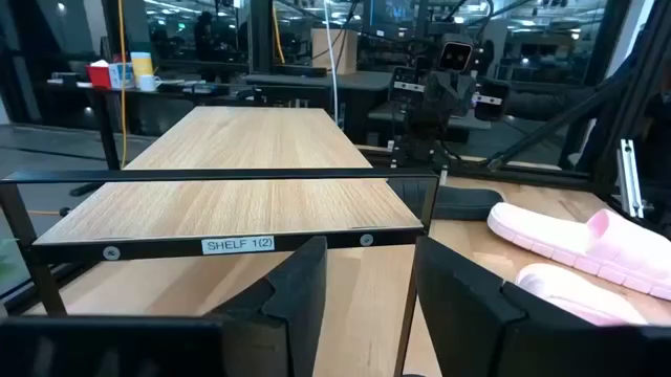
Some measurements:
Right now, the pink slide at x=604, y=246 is 42.4 cm from the gripper tips.
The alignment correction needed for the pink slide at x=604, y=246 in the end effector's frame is 30.5 cm right and 14.2 cm down.
